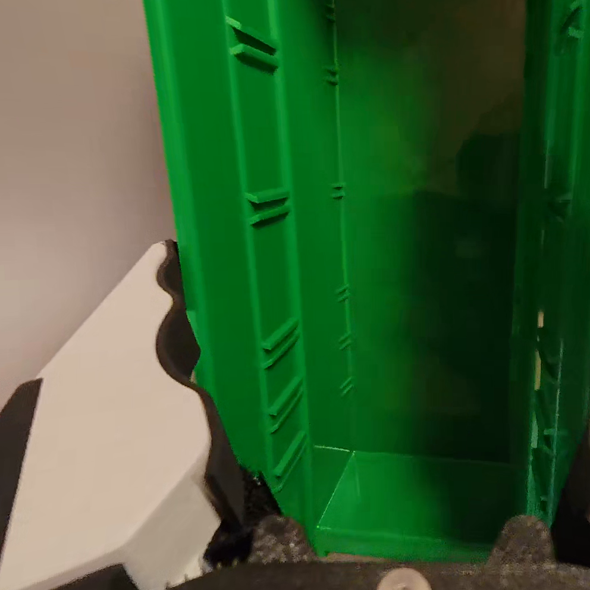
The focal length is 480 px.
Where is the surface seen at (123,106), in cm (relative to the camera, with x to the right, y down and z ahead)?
(-7.4, -8.8, 24.1)

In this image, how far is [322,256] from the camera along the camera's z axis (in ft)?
0.622

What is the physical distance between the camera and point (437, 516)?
190 millimetres

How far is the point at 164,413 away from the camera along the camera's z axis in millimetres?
83

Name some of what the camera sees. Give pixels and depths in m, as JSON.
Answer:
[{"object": "single green bin", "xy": [424, 138], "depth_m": 0.179}]

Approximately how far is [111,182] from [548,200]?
8.09 inches

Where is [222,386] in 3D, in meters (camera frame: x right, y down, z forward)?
(-0.018, 0.025, 0.144)

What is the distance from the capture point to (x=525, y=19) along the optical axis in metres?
0.152

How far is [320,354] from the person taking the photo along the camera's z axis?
7.64 inches

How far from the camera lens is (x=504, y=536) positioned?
56 mm

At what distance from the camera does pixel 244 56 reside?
0.141 m

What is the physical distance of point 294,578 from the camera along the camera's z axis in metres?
0.055
